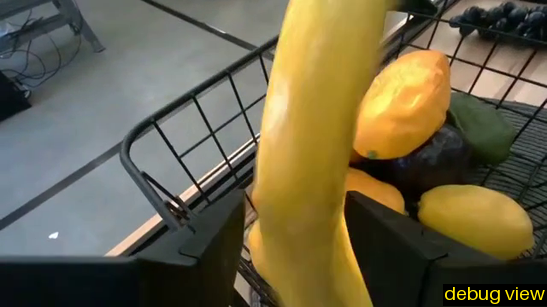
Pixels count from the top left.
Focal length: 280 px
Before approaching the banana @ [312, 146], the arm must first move 0 in to the right and 1 in up.
